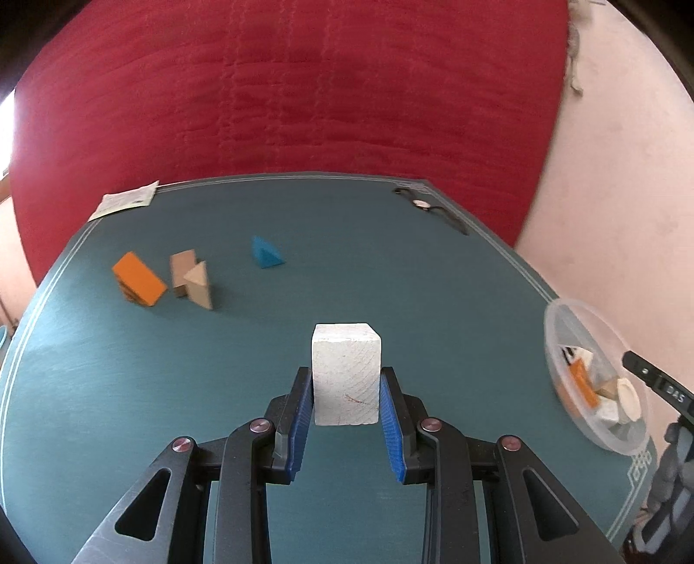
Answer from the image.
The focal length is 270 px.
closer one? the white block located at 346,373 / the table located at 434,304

Should be the white block.

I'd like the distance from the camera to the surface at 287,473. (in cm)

6.3 centimetres from the camera.

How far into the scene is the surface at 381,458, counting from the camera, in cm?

Somewhere near 14.9 centimetres.

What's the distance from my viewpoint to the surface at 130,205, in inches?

I'd estimate 13.5 inches.

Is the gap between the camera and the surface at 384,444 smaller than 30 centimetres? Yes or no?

yes

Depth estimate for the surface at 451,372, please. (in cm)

The surface at 451,372 sits about 20.7 centimetres away.

